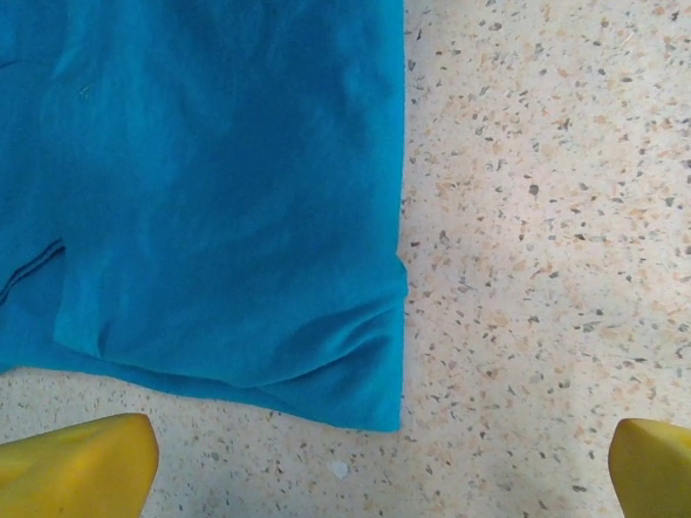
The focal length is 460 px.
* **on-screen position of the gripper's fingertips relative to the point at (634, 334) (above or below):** below
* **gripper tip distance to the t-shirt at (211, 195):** 154 millimeters
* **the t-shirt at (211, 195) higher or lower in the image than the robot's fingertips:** higher
